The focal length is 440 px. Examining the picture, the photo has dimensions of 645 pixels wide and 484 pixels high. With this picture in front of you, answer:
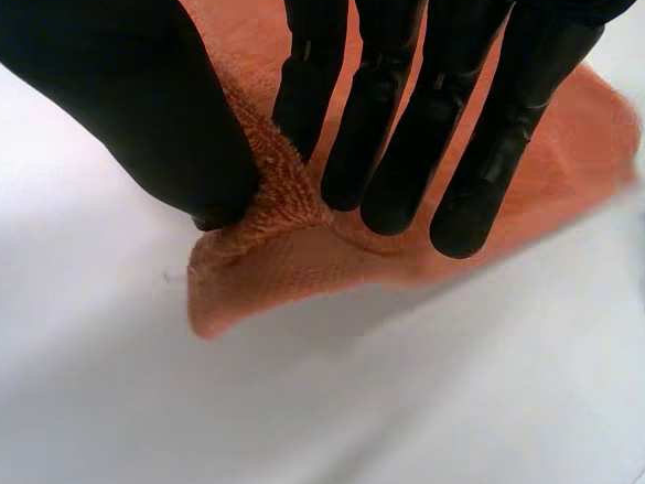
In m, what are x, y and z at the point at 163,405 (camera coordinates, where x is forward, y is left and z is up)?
(0.184, 0.067, -0.069)

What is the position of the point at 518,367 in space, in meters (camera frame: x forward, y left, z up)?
(0.249, -0.114, -0.073)

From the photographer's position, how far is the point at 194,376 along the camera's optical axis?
0.19m

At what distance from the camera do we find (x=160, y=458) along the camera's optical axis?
17.7cm

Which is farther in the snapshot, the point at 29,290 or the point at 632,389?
the point at 632,389

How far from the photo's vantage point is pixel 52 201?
19.5cm

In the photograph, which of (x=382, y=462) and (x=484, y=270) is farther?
(x=484, y=270)

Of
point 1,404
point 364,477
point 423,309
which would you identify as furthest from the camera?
point 423,309

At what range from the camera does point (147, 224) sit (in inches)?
8.10

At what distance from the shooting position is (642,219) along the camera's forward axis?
0.33m

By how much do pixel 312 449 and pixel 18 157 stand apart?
0.19 meters

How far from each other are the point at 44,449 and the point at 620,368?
12.53 inches

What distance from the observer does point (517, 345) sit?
254 mm

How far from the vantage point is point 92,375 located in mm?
179

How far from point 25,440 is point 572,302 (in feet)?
0.99

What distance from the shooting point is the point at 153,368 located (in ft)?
0.61

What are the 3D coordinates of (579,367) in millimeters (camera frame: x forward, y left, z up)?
(264, -158, -77)

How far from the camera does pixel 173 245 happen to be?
207mm

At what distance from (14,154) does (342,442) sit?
0.20 m

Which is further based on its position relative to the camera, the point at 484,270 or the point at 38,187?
the point at 484,270

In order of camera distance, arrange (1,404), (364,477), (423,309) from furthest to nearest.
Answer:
(423,309)
(364,477)
(1,404)

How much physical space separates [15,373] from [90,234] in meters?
0.06

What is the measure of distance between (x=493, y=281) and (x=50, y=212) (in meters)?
0.24
